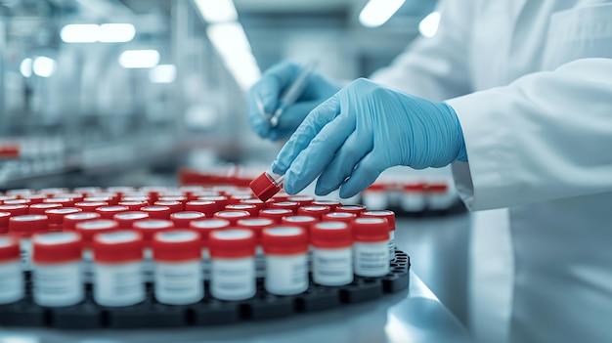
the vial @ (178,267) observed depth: 46.2 cm
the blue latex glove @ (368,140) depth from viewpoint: 61.3 cm
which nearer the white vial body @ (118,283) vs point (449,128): the white vial body @ (118,283)
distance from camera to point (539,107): 61.4 cm
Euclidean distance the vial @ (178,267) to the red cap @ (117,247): 4.4 cm
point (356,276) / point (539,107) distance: 24.2 cm
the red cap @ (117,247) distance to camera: 45.7 cm
